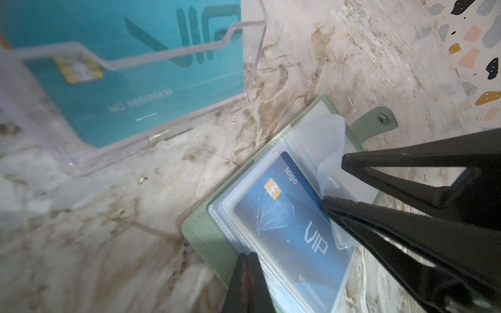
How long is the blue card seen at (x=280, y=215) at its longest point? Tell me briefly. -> 8.4 centimeters.
